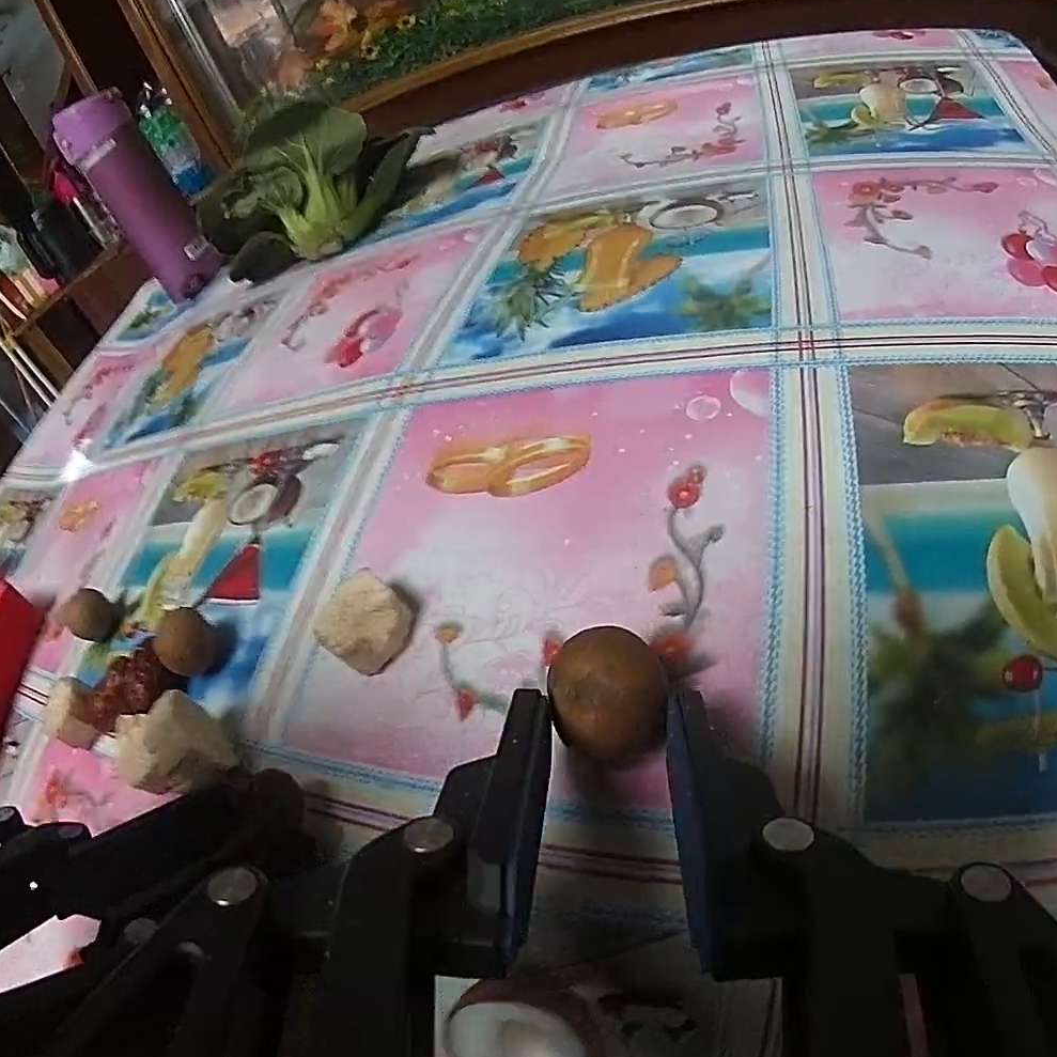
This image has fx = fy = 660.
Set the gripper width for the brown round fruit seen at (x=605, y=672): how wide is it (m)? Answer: 0.022 m
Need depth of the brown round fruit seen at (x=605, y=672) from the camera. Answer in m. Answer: 0.117 m
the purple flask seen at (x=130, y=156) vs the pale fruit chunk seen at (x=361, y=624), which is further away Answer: the purple flask
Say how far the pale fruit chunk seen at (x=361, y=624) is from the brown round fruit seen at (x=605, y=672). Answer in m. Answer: 0.075 m
